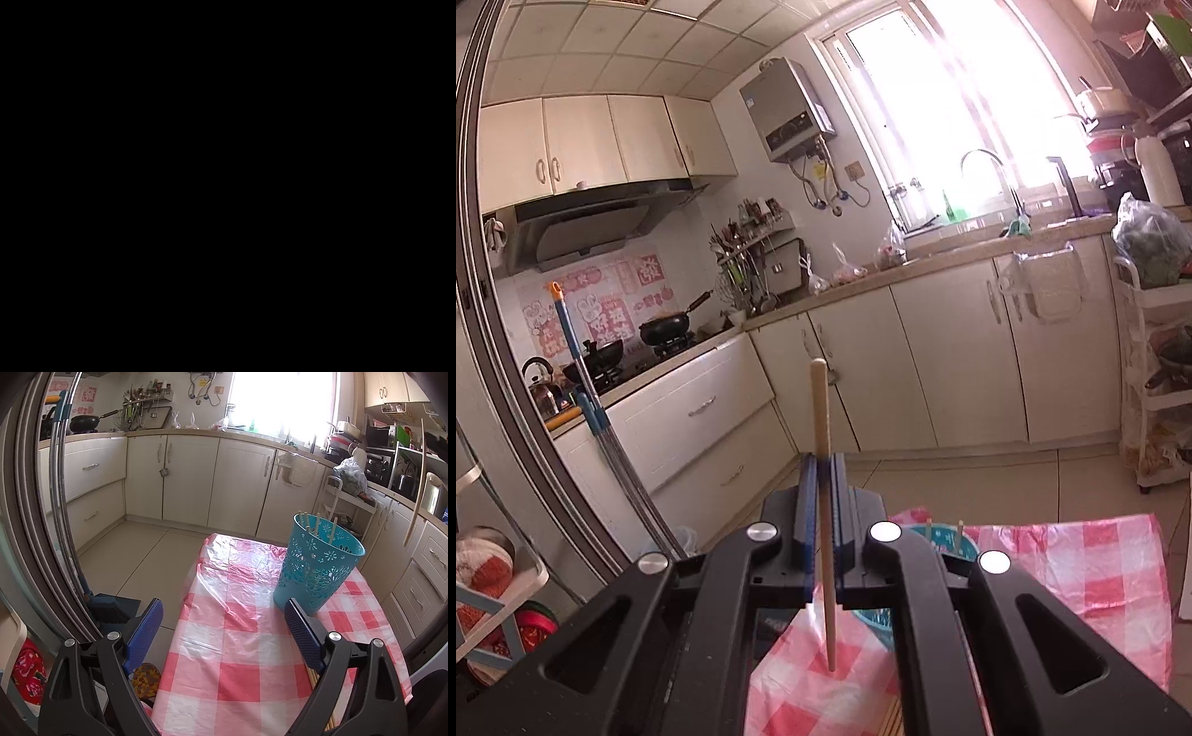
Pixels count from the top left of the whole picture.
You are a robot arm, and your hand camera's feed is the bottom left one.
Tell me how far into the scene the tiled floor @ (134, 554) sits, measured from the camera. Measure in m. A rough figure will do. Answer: 1.02 metres
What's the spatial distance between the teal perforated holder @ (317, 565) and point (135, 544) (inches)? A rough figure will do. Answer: 46 inches
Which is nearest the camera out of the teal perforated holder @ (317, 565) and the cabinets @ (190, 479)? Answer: the teal perforated holder
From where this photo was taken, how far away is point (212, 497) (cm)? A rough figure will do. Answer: 116 centimetres
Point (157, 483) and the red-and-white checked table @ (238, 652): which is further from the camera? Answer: point (157, 483)
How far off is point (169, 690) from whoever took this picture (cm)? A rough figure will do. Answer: 15 centimetres
